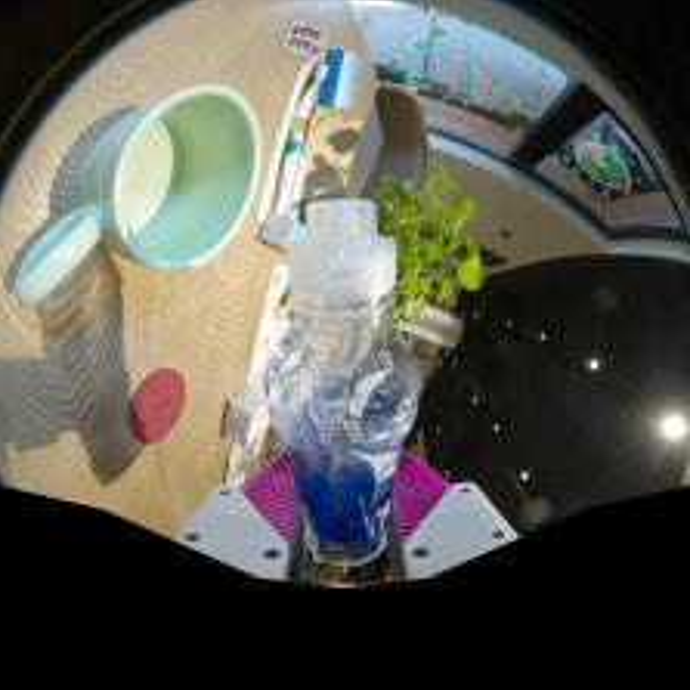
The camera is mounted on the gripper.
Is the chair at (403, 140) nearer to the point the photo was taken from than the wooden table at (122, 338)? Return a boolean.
false

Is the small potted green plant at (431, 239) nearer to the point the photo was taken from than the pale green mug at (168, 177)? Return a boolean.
false

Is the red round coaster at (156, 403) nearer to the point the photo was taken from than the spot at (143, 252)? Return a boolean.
false

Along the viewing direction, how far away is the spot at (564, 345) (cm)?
234 centimeters

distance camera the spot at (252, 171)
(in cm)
13 centimeters

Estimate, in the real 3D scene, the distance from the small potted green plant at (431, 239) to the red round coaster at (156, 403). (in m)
0.41 meters

